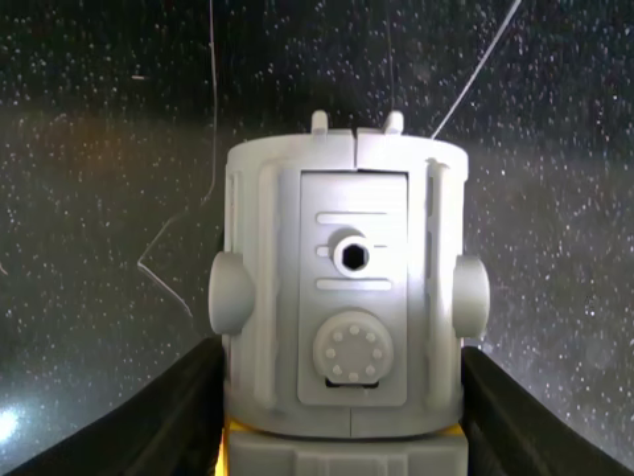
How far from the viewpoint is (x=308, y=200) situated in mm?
75

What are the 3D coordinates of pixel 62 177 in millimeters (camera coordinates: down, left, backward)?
(-19, 80, -134)

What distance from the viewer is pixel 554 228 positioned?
0.140 metres

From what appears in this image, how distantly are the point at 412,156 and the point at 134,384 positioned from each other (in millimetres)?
110

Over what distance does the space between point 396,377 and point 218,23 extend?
122 mm

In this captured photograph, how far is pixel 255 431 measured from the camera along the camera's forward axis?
76 millimetres

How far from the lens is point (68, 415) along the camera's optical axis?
0.130 metres

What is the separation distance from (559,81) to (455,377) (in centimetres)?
11.7

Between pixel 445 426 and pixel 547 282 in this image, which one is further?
pixel 547 282

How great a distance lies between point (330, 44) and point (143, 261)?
0.301ft

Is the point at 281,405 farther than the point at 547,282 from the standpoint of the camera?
No

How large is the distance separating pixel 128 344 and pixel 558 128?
155 mm

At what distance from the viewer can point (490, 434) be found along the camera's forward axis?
6.9 cm

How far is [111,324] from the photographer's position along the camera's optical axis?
13.2 centimetres

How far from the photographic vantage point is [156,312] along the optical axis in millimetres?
133

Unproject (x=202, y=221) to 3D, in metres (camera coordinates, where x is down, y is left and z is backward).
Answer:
(-0.005, 0.036, -0.135)

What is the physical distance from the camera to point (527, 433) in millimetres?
62

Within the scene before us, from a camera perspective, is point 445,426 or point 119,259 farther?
point 119,259

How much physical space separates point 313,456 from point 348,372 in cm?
1.6

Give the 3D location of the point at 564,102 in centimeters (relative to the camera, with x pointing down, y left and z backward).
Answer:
(-4.5, -8.3, -14.3)

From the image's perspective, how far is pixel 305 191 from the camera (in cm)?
7.5
